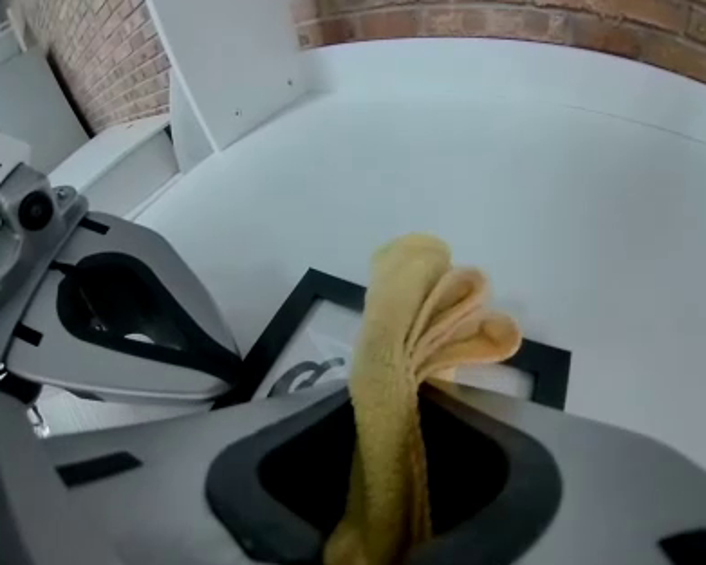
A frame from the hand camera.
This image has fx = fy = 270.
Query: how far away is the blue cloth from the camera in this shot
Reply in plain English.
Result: I don't see any blue cloth in this image.
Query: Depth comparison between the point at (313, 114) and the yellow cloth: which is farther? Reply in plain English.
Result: The point at (313, 114) lies farther out.
